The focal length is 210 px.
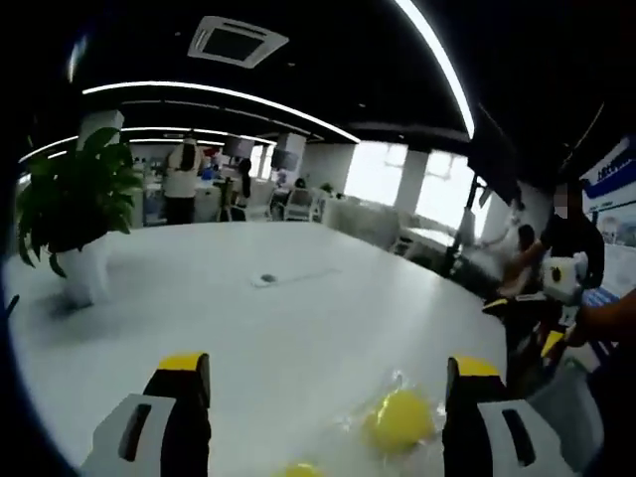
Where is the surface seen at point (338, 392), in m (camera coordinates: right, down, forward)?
(0.013, 0.182, 0.249)

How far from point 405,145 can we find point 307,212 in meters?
3.376

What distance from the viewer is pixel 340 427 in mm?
194

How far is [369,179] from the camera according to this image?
5.239 meters

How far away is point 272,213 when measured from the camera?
2877mm

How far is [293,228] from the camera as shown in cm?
108.4

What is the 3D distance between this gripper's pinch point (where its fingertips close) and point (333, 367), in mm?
205

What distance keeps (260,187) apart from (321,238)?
200.8 cm

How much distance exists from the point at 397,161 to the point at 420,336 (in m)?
5.268

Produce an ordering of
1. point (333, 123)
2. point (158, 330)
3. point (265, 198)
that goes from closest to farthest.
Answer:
1. point (158, 330)
2. point (265, 198)
3. point (333, 123)

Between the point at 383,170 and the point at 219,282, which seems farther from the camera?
the point at 383,170

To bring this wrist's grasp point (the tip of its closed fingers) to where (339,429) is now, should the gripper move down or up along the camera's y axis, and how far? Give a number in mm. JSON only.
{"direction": "down", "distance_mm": 153}

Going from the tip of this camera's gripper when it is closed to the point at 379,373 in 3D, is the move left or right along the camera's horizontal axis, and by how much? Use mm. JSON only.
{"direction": "right", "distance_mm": 82}

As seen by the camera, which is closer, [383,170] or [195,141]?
[195,141]

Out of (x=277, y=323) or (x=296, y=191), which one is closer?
(x=277, y=323)

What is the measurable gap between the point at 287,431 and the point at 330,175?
6351 millimetres

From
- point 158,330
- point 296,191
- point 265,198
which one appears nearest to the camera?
point 158,330

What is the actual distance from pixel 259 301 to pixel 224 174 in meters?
3.125

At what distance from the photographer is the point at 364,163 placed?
526.4 centimetres

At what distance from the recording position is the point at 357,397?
0.245 metres

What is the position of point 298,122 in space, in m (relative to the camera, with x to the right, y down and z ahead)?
(-0.825, -3.725, 4.820)

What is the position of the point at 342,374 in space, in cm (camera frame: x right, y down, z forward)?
(2.0, 17.2, 28.3)

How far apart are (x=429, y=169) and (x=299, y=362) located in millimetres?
5156

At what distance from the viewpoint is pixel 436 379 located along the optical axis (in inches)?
11.31

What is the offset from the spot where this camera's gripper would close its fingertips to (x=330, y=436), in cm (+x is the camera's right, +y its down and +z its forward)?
(0.4, 15.4, 5.6)

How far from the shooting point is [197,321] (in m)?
0.303

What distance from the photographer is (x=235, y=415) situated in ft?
0.579
